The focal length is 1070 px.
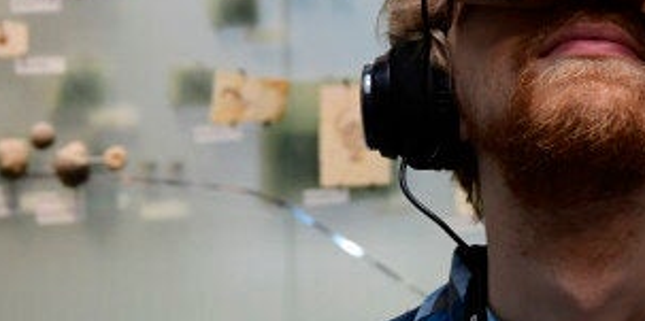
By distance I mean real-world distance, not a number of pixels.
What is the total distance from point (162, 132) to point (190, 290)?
0.36 meters

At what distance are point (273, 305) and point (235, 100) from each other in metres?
0.48

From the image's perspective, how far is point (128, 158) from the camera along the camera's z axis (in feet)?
7.80

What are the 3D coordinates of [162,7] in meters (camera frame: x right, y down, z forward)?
(-0.36, -0.34, 2.38)

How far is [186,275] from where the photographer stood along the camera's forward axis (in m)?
2.42

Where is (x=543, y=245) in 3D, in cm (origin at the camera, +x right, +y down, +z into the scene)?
(22, 9, 112)

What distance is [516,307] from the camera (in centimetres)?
116

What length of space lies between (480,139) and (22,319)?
1.47 meters

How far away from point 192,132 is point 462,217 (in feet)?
2.27

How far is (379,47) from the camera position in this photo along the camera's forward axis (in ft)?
8.36

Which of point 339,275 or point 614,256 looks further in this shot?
point 339,275

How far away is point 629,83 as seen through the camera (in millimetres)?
1020

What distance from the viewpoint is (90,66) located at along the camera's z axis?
2.34 meters

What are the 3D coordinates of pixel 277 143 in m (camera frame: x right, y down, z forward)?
(-0.10, -0.04, 2.48)

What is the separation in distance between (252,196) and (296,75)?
0.98ft

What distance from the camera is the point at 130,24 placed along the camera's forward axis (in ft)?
7.76

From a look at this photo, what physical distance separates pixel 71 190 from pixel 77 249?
13cm

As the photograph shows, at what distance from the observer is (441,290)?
1.24 metres

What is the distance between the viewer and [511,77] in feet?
3.55

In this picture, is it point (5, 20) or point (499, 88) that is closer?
point (499, 88)

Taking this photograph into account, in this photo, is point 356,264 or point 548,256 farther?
point 356,264
